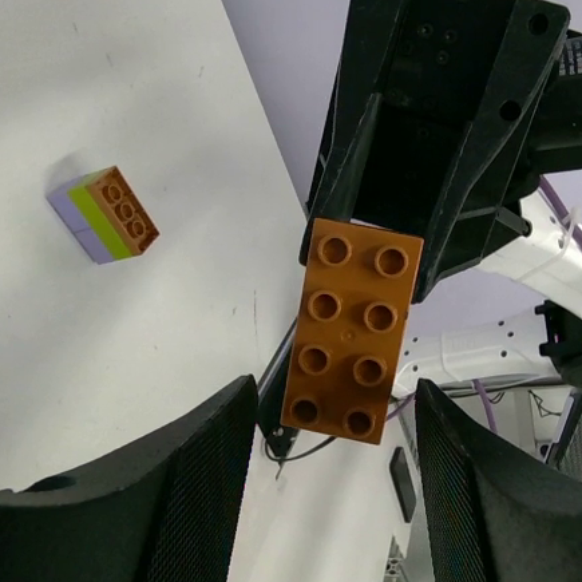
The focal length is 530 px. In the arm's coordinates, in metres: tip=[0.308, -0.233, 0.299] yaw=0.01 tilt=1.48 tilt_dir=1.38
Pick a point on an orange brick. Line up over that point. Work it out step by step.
Orange brick: at (363, 266)
Spot straight below the gripper: left of the picture
Error right in the picture ≈ -0.016 m, after correcting for the viewing angle (in raw pixels, the point is right of the landing spot)
Error up in the picture ≈ 0.027 m
Picture right, in the arm's axes = (cos(yaw), sin(yaw)) = (cos(0.01), sin(0.01)) = (1.000, 0.010)
Picture up, in the arm's axes = (-sin(yaw), cos(yaw)) = (-0.010, 1.000)
Move = error right * picture right + error up * picture up = -0.016 * (1.000, 0.010) + 0.027 * (-0.010, 1.000) = (-0.016, 0.027) m
Goal = tip + move = (0.308, -0.233) + (-0.016, 0.027) = (0.292, -0.206) m
Length of the move = sqrt((-0.016)^2 + 0.027^2) = 0.031 m
Already lined up (within 0.02 m)? 0.031 >= 0.02, so no
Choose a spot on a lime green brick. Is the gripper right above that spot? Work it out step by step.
Lime green brick: at (80, 198)
Spot straight below the gripper: left of the picture
Error right in the picture ≈ 0.070 m
Error up in the picture ≈ 0.206 m
Picture right, in the arm's axes = (cos(yaw), sin(yaw)) = (cos(0.01), sin(0.01)) = (1.000, 0.010)
Picture up, in the arm's axes = (-sin(yaw), cos(yaw)) = (-0.010, 1.000)
Move = error right * picture right + error up * picture up = 0.070 * (1.000, 0.010) + 0.206 * (-0.010, 1.000) = (0.068, 0.207) m
Goal = tip + move = (0.308, -0.233) + (0.068, 0.207) = (0.376, -0.026) m
Length of the move = sqrt(0.068^2 + 0.207^2) = 0.218 m
Lined up (within 0.02 m)? 0.218 >= 0.02, so no
